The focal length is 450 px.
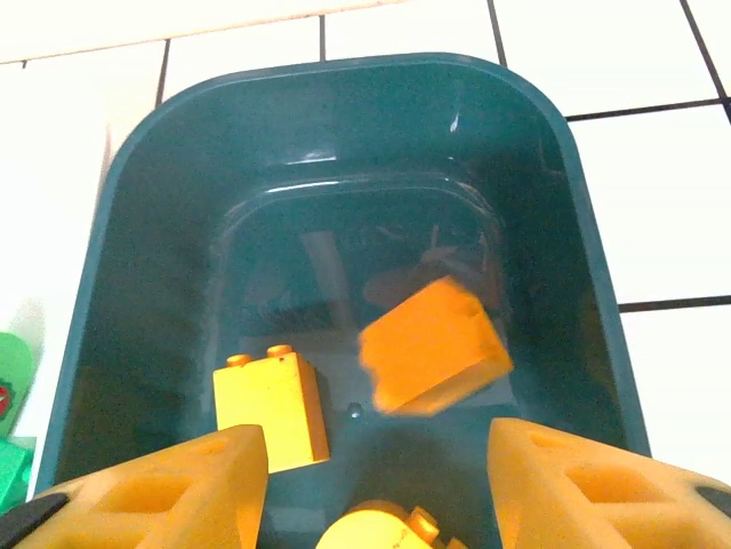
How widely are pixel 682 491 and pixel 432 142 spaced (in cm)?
15.9

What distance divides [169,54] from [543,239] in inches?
9.84

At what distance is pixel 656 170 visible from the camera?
209 millimetres

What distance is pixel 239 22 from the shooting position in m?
0.272

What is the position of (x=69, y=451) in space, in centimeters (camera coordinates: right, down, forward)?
(-8.7, 5.0, 13.1)

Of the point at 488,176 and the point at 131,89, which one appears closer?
the point at 488,176

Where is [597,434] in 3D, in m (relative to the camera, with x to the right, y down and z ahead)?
(0.066, 0.044, 0.127)

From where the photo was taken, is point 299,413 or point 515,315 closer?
point 299,413

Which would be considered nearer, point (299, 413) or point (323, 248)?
point (299, 413)

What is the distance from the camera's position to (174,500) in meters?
0.071

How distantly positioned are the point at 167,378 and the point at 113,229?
62mm

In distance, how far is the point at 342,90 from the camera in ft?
0.572

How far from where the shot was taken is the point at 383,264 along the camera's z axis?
20.4cm

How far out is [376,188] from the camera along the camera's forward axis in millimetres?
214

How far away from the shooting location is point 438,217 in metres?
0.207

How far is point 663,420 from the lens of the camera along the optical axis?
173 millimetres
